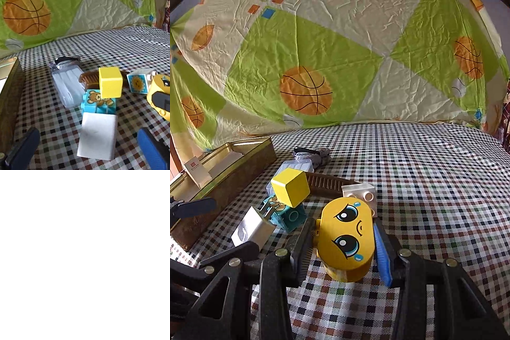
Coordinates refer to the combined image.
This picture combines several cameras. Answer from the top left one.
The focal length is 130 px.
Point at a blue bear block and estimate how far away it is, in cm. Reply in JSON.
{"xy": [98, 103], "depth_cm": 15.2}
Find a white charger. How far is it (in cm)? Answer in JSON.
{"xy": [98, 137], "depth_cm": 12.1}
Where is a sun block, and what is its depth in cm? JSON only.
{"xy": [138, 83], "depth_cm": 18.8}
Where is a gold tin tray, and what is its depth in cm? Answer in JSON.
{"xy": [1, 101], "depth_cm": 14.3}
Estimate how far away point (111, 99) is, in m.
0.156
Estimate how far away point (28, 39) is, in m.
0.378
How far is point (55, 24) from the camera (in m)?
0.388
